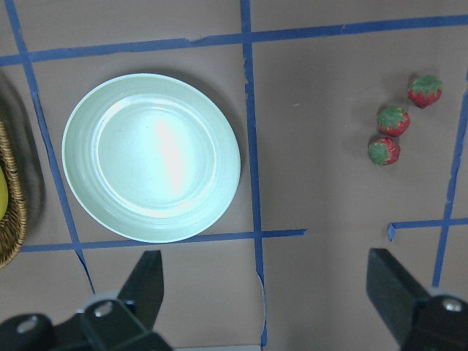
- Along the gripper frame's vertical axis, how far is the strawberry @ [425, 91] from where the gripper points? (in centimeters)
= 8 up
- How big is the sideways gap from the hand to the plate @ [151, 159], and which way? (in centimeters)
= 12 to the left
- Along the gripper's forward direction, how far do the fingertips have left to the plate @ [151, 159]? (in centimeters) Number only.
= 24
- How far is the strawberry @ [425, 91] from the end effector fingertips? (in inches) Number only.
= 11
